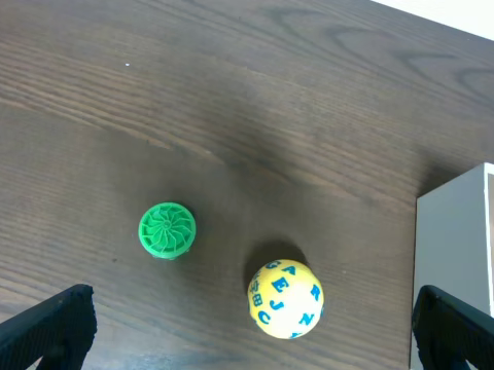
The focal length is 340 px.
Input: If you cropped rows off the top of the photo one at a time, which of the green round toy at (168, 225) or the yellow toy at (286, 297) would disappear first?
(A) the green round toy
(B) the yellow toy
Output: A
Input: From the camera's view, which of right or left makes the statement 'the yellow toy at (286, 297) lies to the ___ of the green round toy at (168, 225)' untrue?
(A) right
(B) left
Output: B
Input: Suppose the yellow toy at (286, 297) stays put and the green round toy at (168, 225) is blown away from it. Would the green round toy at (168, 225) drift to the right in the photo?
(A) yes
(B) no
Output: B
Input: Sweeping upward from the bottom border of the picture, would the yellow toy at (286, 297) be reached after the green round toy at (168, 225)?
(A) yes
(B) no
Output: B
